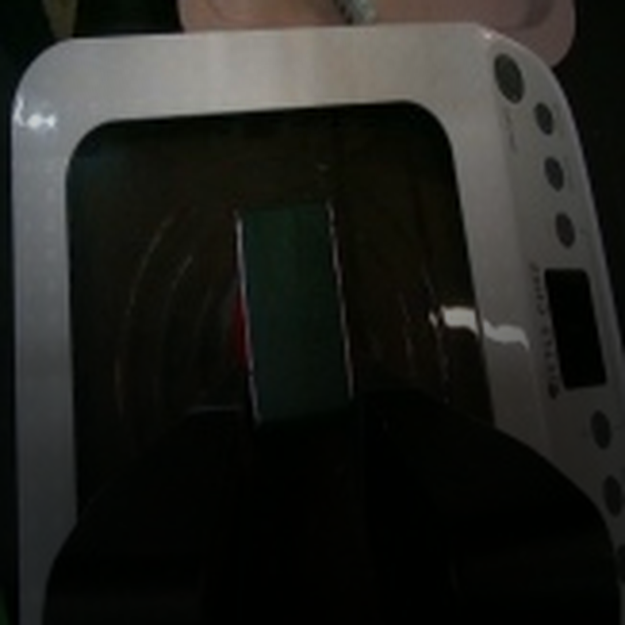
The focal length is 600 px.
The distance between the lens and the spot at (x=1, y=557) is 175 mm.
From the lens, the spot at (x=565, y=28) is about 236 mm away.
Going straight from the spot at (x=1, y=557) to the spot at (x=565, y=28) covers 244 mm.
